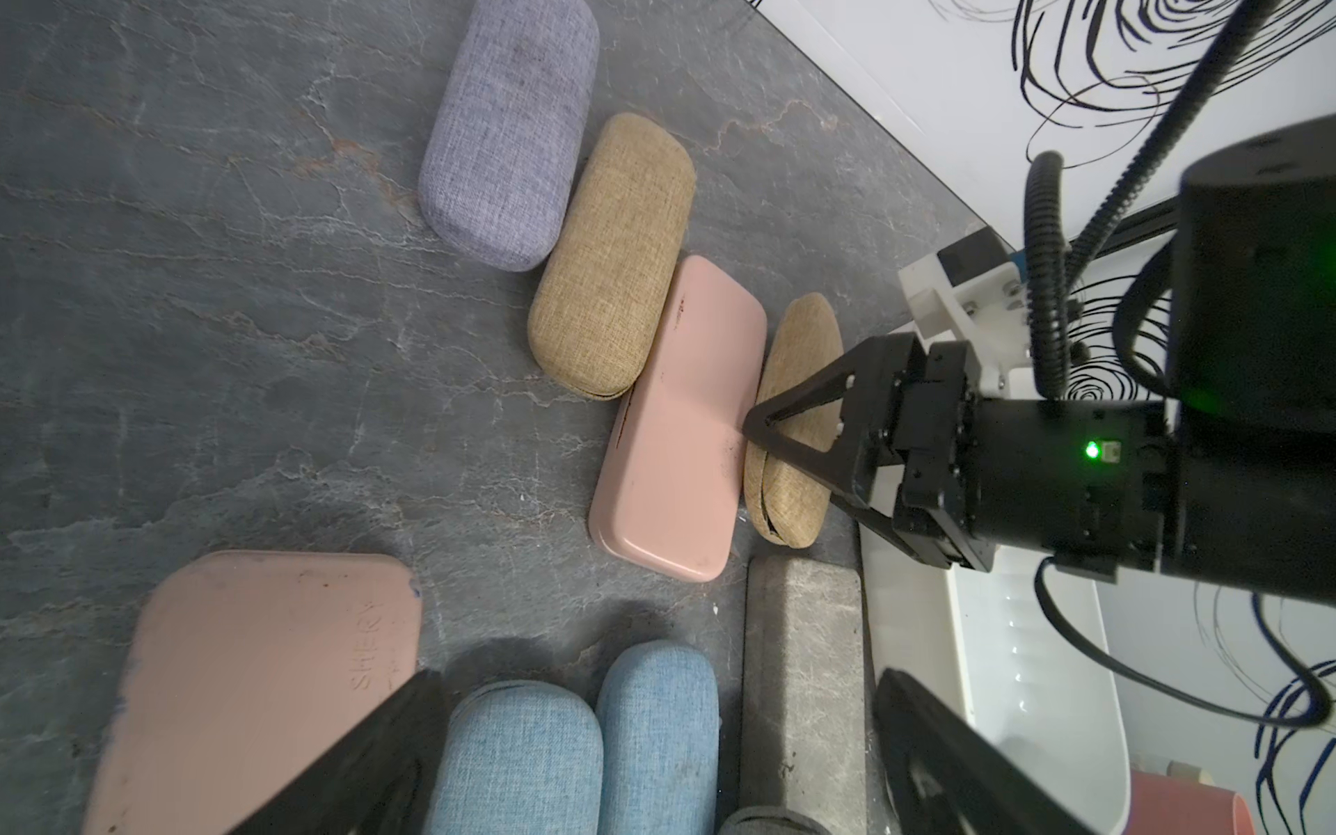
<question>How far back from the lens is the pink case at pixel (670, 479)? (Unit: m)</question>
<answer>Maybe 0.223 metres.</answer>
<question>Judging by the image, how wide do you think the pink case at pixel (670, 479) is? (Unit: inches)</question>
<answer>About 2.6 inches.</answer>
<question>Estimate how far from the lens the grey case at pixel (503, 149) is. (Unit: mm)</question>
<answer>Estimated at 199 millimetres.</answer>
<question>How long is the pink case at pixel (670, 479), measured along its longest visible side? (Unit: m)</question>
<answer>0.161 metres, roughly.</answer>
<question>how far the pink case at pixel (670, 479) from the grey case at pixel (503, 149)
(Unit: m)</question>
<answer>That's roughly 0.154 metres.</answer>
